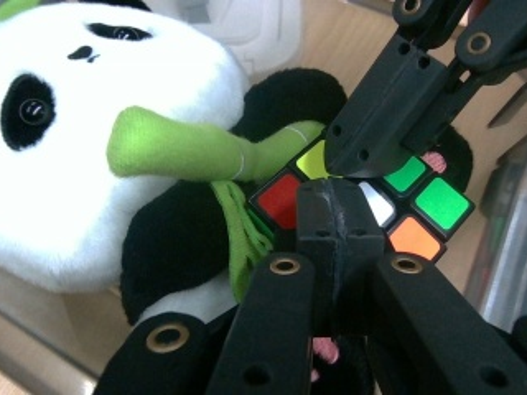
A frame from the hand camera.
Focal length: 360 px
If I flick the cube located at (420, 201) sideways toward whichever left-or-right border of the image is closest, does it go left or right?

right

Which side of the panda, right or left from the camera's view, can a gripper come in from sideways with no risk of bumping the cube located at (420, 201)?

left

